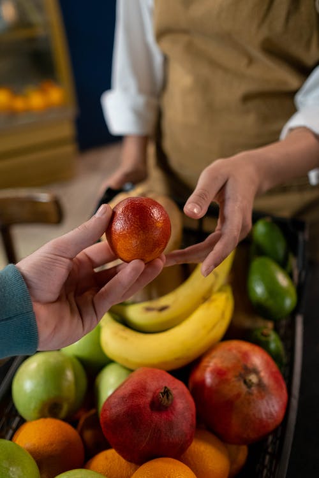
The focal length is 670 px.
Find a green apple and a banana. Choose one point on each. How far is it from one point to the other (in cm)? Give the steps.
Green apple: at (49, 385), depth ≈ 72.5 cm
Banana: at (171, 339), depth ≈ 75.0 cm
Difference across the image ≈ 14.1 cm
Depth difference = 75.0 − 72.5 = 2.5 cm
Total distance = √(difference across the image² + depth difference²) = √(14.1² + 2.5²) = 14.3 cm
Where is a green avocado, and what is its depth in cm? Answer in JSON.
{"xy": [270, 289], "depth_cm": 79.6}
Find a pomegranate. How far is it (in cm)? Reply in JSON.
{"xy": [238, 392], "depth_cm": 69.9}
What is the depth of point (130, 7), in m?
1.077
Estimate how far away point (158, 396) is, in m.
0.664
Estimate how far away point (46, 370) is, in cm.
73.4
